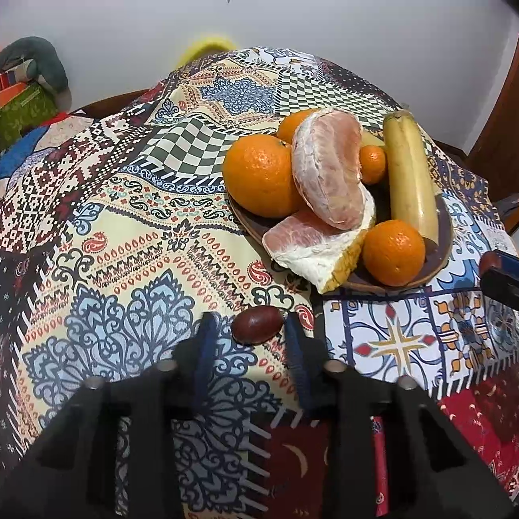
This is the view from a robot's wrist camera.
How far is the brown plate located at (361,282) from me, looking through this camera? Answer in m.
0.129

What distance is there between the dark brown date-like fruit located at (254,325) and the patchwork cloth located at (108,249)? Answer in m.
0.102

